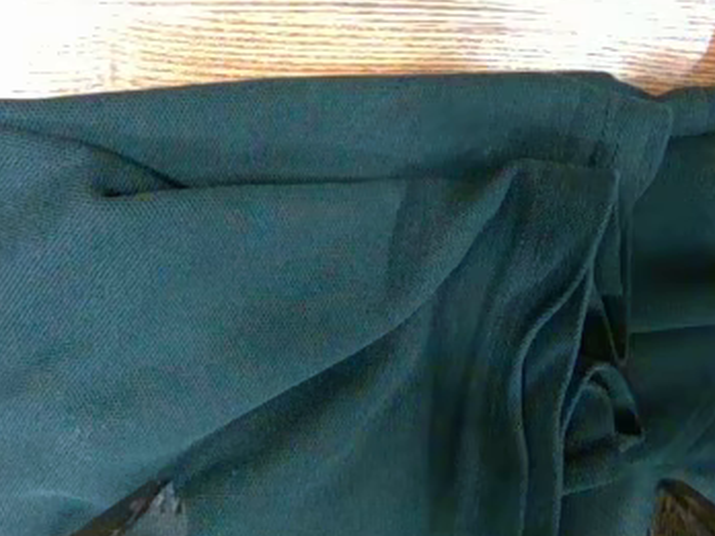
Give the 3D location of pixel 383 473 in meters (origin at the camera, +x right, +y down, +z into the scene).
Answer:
(0.008, 0.061, 0.197)

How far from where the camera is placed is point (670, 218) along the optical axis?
213 millimetres

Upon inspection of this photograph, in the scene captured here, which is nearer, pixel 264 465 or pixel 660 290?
pixel 264 465

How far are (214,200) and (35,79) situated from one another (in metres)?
0.05

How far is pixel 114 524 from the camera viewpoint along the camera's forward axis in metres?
0.08

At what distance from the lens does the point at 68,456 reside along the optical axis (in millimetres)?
178

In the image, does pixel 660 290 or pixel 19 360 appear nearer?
pixel 19 360

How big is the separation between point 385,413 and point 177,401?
0.06 metres

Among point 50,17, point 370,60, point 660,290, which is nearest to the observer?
point 50,17

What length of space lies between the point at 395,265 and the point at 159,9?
89 mm

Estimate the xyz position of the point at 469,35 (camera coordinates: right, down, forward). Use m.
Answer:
(0.033, -0.068, 0.193)

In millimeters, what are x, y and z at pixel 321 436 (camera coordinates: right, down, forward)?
(-10, 48, 189)

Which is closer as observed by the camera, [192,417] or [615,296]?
[192,417]

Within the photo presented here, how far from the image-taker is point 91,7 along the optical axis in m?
0.17

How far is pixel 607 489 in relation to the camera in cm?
22.6

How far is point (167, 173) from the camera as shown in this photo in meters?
0.18

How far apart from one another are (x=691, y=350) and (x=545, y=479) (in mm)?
75

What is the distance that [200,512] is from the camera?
0.609 ft

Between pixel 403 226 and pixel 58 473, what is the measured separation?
0.11 m

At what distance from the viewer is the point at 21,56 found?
167mm

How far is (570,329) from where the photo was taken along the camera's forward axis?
0.625 feet

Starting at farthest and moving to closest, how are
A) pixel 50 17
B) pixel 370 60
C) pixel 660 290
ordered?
pixel 660 290 → pixel 370 60 → pixel 50 17

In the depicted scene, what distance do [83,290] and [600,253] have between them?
14.5 cm
